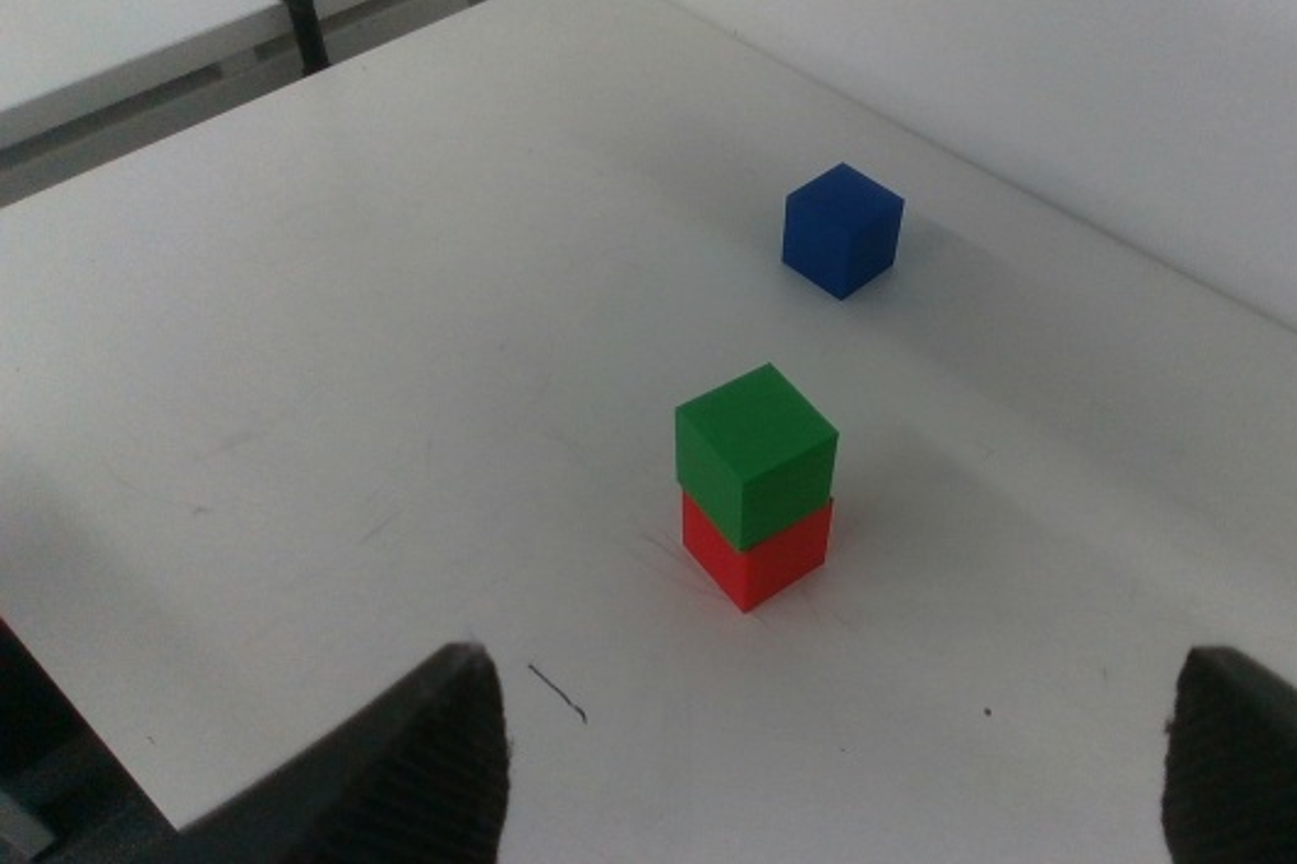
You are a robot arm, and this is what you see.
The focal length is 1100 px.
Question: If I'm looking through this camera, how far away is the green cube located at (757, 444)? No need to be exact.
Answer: 45 cm

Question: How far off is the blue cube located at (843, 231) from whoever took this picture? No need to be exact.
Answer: 64 cm

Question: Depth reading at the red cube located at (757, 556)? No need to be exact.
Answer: 49 cm

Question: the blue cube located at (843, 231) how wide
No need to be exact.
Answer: 8 cm

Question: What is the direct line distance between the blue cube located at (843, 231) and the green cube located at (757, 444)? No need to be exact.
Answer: 22 cm

